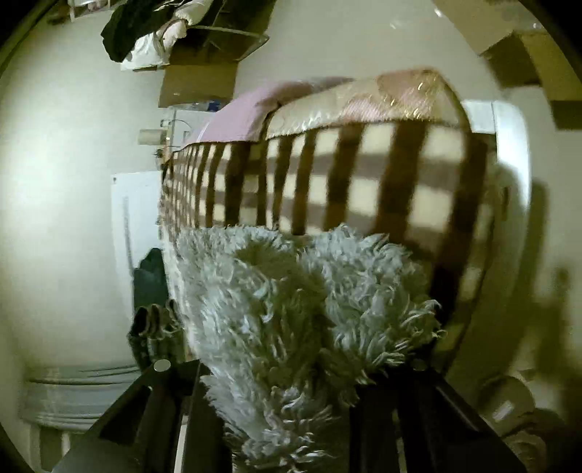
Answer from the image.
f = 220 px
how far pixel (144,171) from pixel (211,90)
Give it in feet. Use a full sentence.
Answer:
Pixel (144,171) and pixel (211,90) sit about 2.8 ft from each other.
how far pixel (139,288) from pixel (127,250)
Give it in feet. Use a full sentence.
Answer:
Pixel (139,288) and pixel (127,250) sit about 1.4 ft from each other.
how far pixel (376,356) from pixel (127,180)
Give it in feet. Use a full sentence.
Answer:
Pixel (376,356) and pixel (127,180) sit about 6.5 ft from each other.
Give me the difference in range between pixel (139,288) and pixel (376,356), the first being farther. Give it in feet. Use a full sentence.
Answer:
Along the optical axis, pixel (139,288) is offset behind pixel (376,356) by 4.1 ft.
